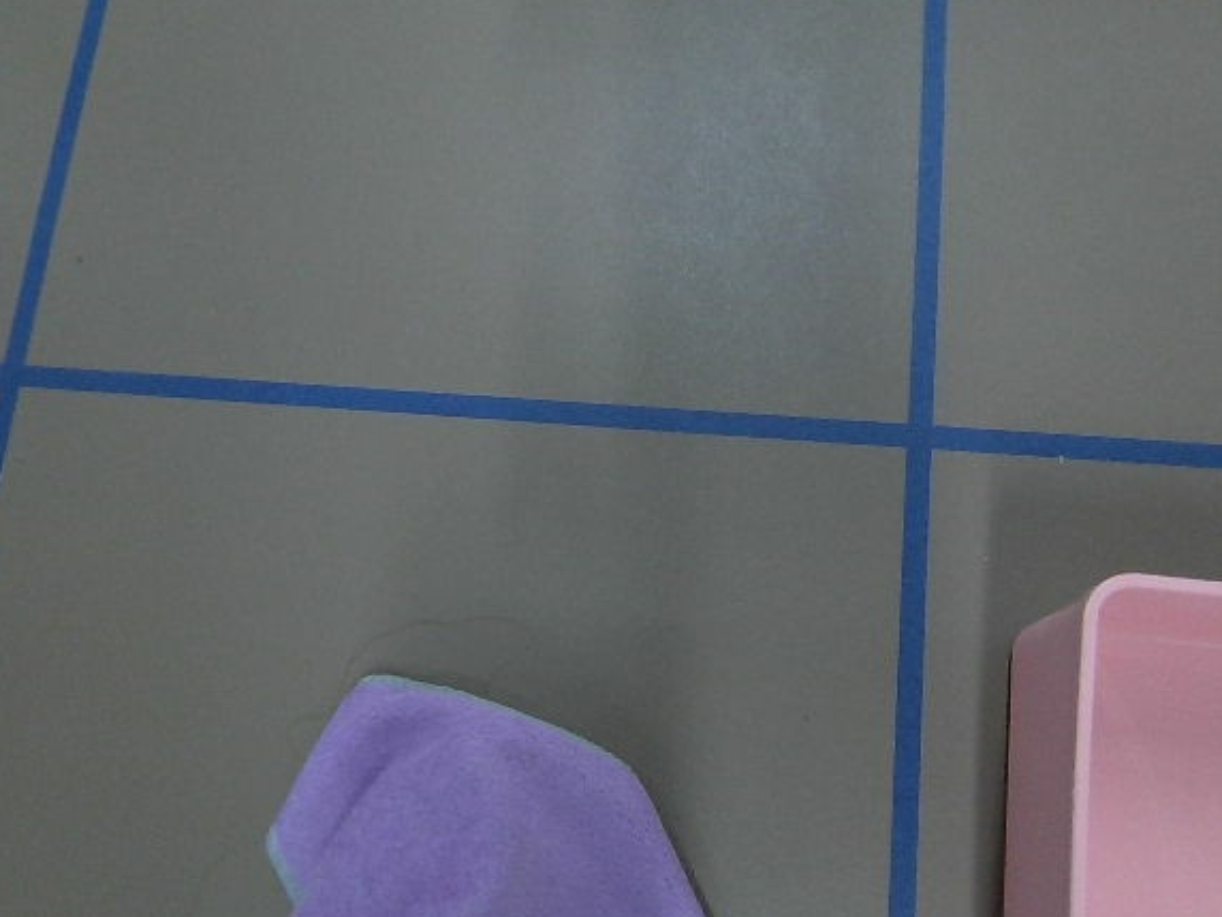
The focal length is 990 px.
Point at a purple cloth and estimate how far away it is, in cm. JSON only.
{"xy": [464, 849], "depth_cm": 34.2}
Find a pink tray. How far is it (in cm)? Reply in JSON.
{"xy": [1156, 881], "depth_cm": 36.4}
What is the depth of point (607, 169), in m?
0.44
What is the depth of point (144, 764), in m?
0.40
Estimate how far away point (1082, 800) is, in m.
0.29
